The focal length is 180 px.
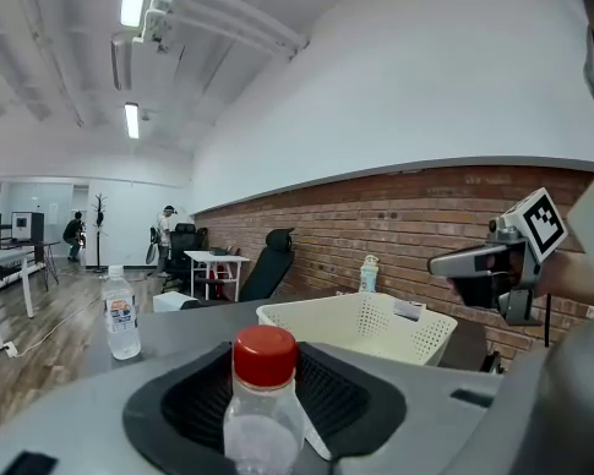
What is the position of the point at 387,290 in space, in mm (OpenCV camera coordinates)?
(507, 283, 977)

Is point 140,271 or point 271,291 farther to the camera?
point 140,271

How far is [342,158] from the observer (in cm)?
109.2

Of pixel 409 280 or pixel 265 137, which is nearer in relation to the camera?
pixel 409 280

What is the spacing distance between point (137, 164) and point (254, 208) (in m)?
3.78

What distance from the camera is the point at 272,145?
162.3cm

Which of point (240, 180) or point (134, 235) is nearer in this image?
point (240, 180)

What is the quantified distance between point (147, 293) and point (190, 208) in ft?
8.02

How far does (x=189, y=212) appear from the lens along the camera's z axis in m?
4.16

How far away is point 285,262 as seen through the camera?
3.870ft

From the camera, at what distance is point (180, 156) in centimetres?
403.5

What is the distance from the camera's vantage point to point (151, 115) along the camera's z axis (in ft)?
8.13

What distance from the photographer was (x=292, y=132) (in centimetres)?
142.8

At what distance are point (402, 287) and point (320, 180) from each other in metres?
0.81

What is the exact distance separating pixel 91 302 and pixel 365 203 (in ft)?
10.85

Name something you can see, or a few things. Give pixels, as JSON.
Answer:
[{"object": "bottle", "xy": [262, 432]}]

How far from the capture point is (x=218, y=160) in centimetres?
269.5

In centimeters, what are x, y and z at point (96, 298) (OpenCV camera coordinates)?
(-280.6, 82.6, 159.3)
